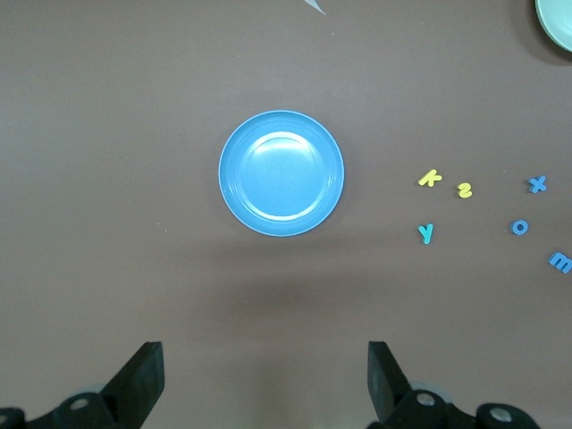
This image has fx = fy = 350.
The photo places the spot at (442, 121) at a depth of 55.1 centimetres.
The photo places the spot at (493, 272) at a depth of 59.0 centimetres.
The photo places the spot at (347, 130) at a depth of 55.6 centimetres.
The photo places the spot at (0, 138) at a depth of 56.6 centimetres.
